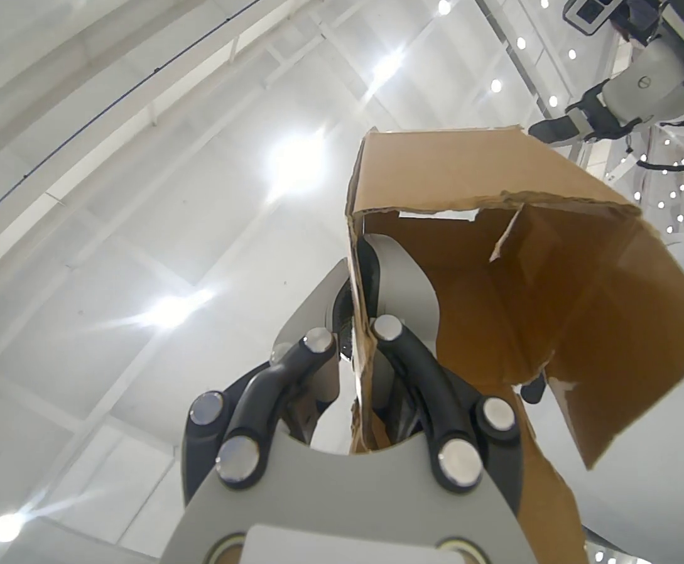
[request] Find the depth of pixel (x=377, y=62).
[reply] 410.7 cm
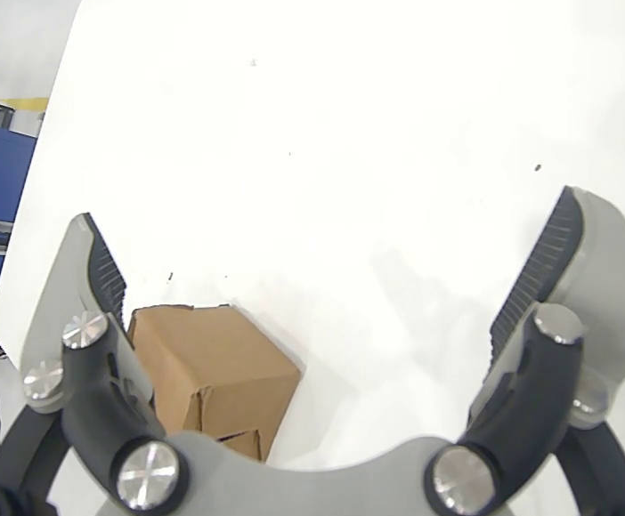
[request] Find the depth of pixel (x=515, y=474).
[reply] 6.6 cm
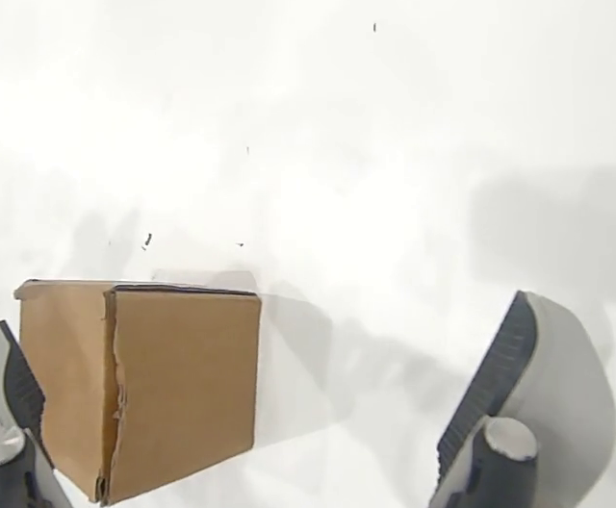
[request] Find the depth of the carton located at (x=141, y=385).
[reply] 16.3 cm
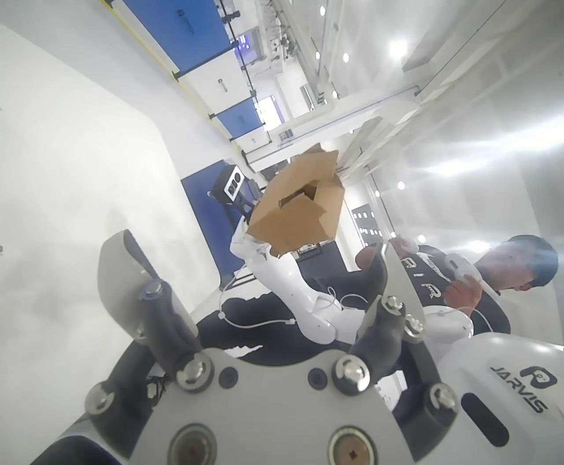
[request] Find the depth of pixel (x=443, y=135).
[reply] 494.2 cm
